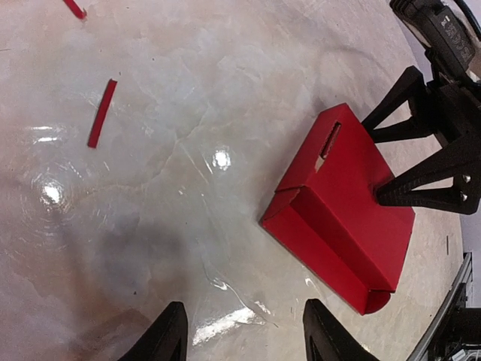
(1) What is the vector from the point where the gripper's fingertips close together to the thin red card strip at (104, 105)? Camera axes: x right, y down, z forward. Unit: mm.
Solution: (-67, -87, 18)
